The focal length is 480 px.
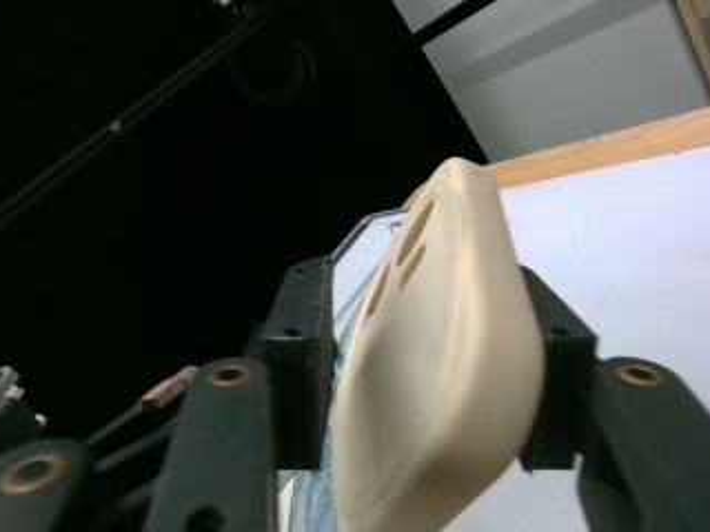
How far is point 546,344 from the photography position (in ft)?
0.242

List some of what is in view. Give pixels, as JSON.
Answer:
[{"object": "case", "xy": [438, 366]}]

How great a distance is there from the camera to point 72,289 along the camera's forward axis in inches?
47.79

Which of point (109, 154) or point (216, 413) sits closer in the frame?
point (216, 413)

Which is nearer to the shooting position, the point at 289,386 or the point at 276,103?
the point at 289,386

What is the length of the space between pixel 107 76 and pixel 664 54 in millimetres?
1475

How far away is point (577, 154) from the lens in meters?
0.510

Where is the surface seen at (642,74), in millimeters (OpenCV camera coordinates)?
(805, -538, 1328)

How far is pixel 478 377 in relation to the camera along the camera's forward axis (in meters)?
0.064

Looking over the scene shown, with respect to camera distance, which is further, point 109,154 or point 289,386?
point 109,154

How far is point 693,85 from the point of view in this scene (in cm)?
128.2

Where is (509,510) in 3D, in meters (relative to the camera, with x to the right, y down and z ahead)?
(0.081, 0.129, 0.250)

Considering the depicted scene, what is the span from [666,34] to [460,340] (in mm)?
1532

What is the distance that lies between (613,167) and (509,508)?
1.008ft

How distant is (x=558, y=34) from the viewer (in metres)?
1.389

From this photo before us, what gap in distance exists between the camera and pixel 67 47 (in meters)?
1.221

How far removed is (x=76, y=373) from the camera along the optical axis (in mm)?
1220

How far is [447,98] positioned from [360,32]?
1.111ft
